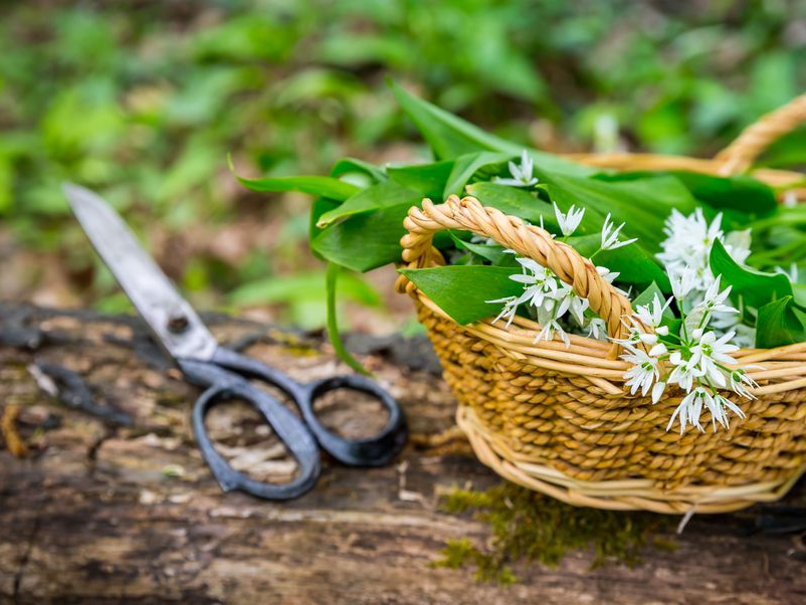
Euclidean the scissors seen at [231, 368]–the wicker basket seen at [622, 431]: 21 cm
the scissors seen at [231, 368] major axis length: 20 cm
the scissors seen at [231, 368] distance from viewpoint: 46 cm
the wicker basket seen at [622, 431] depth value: 35 cm
